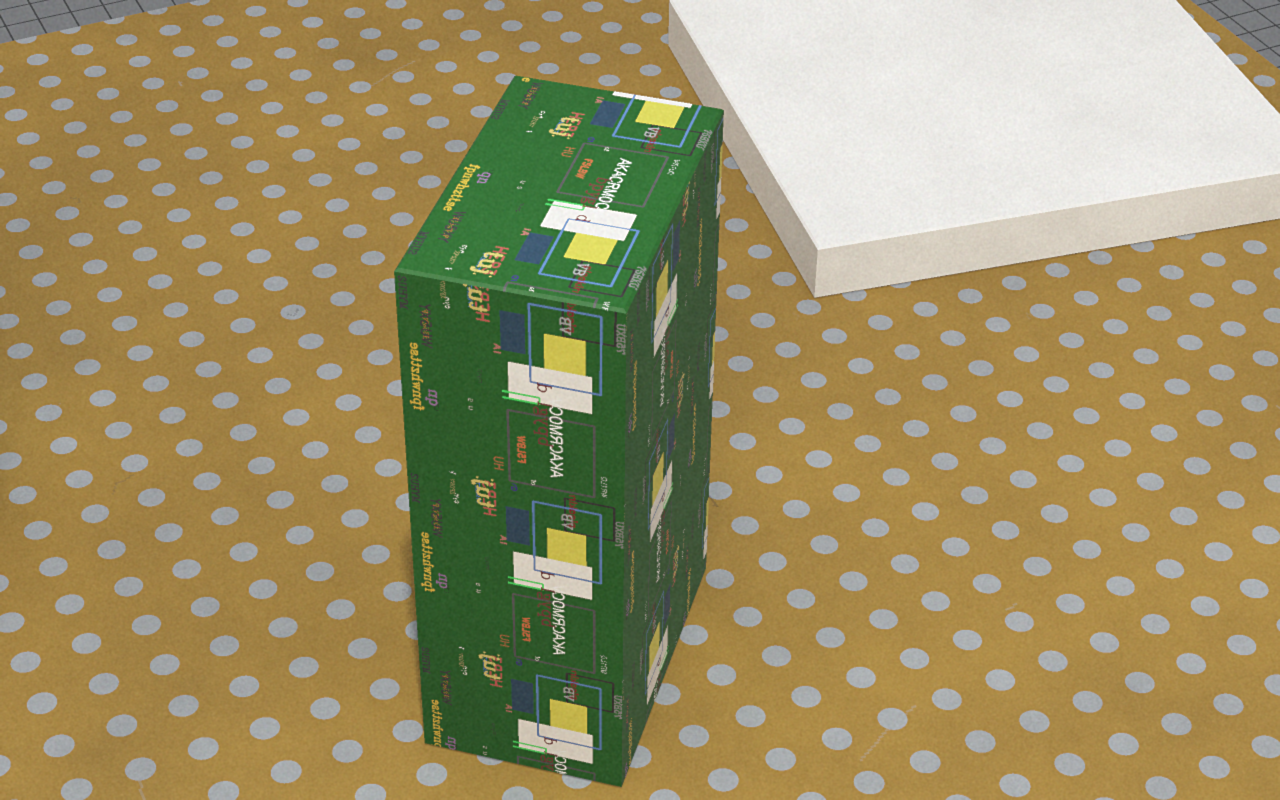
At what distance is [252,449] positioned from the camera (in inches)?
31.74

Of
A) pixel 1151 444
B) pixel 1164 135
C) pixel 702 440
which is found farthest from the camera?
pixel 1164 135

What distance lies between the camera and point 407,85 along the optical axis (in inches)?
38.65

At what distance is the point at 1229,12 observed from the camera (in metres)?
2.296

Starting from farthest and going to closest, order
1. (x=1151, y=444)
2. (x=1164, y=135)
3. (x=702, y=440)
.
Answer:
(x=1164, y=135), (x=1151, y=444), (x=702, y=440)

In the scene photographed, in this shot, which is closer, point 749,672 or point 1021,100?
point 749,672

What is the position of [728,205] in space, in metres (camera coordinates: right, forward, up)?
(0.033, 0.919, 0.073)

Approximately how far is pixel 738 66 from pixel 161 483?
11.69 inches

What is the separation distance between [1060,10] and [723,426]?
0.278 m

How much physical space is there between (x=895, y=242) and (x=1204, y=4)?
1.539 m

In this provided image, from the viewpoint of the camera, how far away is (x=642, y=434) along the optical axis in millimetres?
630

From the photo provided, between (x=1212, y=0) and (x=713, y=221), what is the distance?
1.755 metres

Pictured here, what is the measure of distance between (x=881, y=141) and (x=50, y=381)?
316mm

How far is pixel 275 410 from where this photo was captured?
82.2 cm

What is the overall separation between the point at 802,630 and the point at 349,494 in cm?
15.6

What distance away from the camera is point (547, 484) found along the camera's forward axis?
628 millimetres

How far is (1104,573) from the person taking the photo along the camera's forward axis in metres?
0.765

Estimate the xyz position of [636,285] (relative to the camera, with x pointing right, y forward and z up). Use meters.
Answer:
(-0.001, 0.594, 0.028)

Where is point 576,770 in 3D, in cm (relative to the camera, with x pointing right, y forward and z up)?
(-1.8, 69.3, -10.5)

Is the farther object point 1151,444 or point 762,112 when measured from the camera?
point 762,112

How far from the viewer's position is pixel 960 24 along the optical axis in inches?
38.56

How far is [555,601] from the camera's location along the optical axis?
0.653m

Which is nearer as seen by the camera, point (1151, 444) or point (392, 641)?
point (392, 641)
